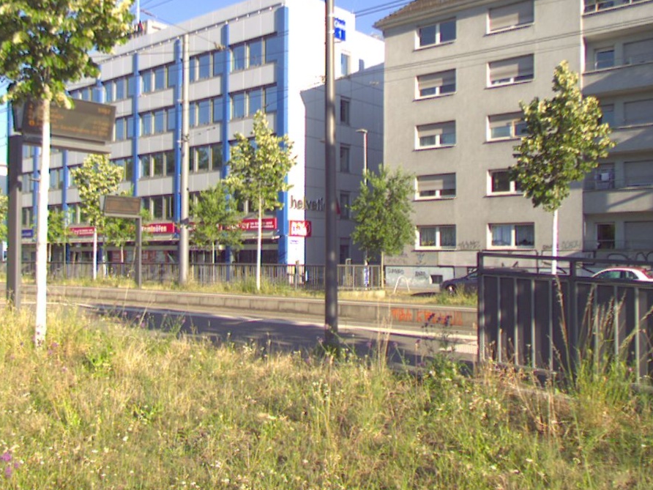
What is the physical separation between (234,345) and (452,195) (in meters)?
39.8

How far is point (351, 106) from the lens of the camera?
53.7m

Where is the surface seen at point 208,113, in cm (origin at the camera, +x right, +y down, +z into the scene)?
(-936, -1004, 5651)

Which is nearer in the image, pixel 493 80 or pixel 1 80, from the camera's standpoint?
pixel 1 80

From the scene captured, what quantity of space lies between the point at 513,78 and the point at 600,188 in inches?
274

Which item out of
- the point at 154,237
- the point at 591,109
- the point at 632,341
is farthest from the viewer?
the point at 154,237

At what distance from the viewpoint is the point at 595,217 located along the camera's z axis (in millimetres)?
37401

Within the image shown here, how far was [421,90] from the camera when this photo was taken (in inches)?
1659

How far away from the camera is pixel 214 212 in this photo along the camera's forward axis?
4456cm

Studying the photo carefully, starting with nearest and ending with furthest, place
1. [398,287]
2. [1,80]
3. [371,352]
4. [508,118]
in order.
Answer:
[371,352]
[1,80]
[508,118]
[398,287]

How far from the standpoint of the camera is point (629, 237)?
120 ft

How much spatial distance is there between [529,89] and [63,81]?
33.5 m

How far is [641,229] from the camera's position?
1432 inches

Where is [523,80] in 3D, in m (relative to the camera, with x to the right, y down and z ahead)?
(9.81, -8.09, 38.63)

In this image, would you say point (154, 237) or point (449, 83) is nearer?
point (449, 83)

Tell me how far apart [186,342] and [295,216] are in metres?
40.9

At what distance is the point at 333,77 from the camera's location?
7039mm

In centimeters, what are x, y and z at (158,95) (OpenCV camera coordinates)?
(-1304, -1129, 5533)

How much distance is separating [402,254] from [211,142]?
17.4 meters

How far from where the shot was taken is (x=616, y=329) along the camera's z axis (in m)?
5.16

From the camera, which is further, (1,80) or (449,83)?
(449,83)

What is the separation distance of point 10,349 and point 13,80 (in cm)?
292

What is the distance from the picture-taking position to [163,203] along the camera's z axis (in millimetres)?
55135
